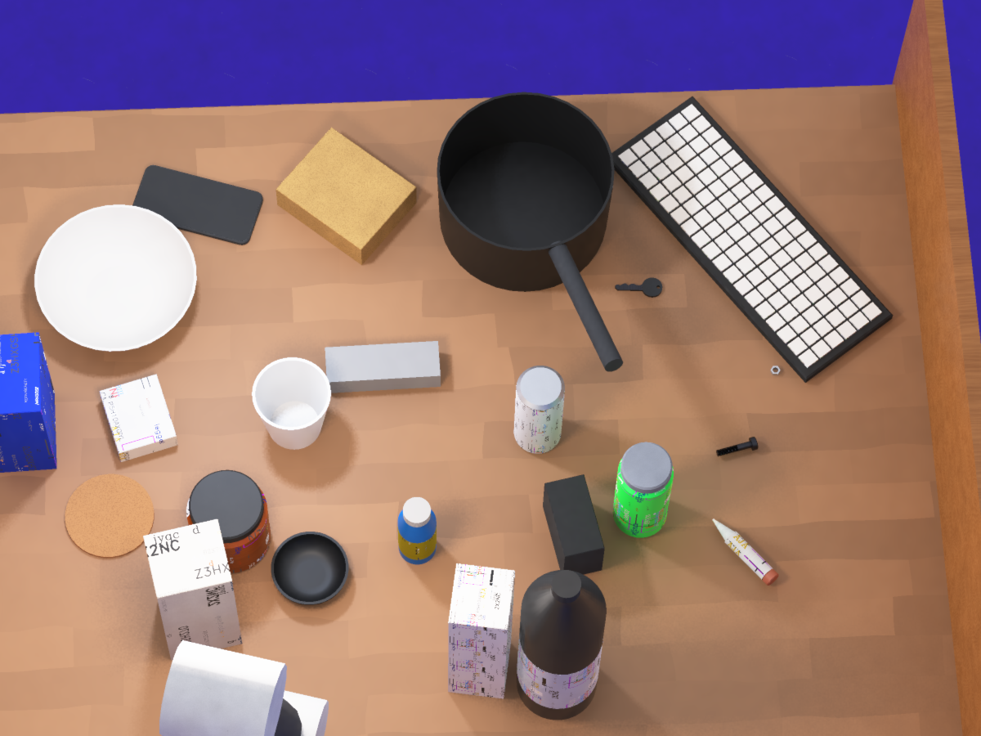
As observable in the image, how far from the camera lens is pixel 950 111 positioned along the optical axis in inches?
145.69

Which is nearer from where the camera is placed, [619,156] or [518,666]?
[518,666]

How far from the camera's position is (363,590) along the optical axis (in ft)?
12.233

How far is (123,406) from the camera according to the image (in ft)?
12.410

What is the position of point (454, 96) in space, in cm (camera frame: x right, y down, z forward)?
(-5.2, -38.9, 485.0)

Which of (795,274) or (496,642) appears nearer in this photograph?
(496,642)

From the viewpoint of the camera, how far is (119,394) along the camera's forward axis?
3788mm

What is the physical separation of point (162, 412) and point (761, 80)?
1403 mm

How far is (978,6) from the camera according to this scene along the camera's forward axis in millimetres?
4920

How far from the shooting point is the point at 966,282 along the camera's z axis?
3.618m

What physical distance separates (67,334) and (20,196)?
8.55 inches

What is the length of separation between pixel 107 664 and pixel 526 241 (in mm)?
687

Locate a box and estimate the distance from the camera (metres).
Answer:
(138,418), 3.777 metres

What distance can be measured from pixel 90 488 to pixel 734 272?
77.1 centimetres

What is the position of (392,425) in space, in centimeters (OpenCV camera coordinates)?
(-11.0, 6.5, 380.8)

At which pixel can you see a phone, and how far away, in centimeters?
(200, 204), 390.7 centimeters

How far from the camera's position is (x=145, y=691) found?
144.84 inches

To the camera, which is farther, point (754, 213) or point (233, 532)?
point (754, 213)

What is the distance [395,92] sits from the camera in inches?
190.97
